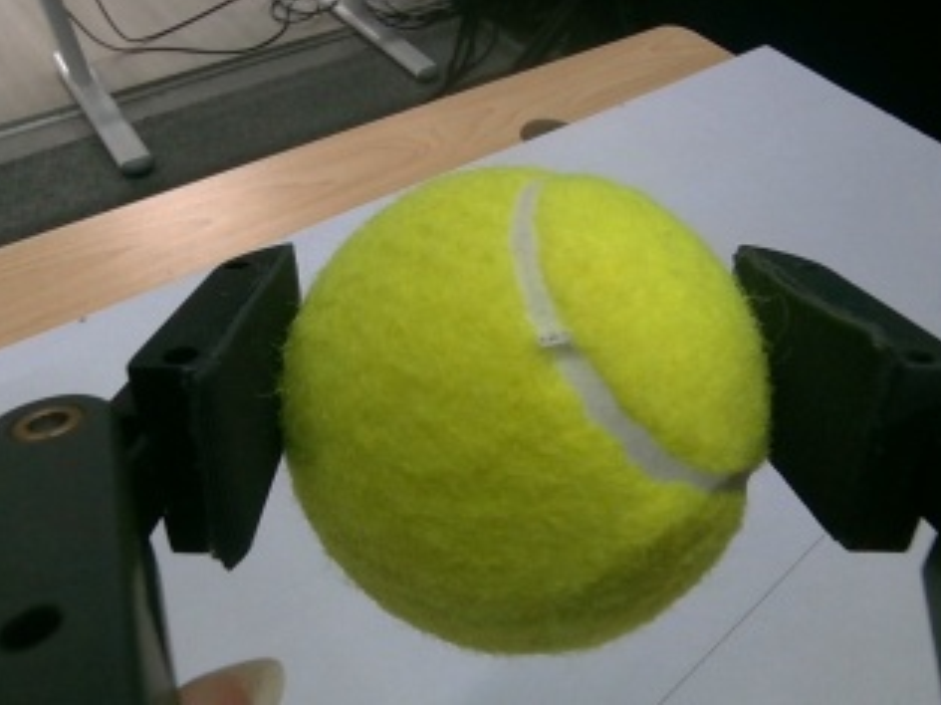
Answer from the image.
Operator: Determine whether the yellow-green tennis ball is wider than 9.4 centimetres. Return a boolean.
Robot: false
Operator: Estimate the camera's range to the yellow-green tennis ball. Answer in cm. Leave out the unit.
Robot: 7.2
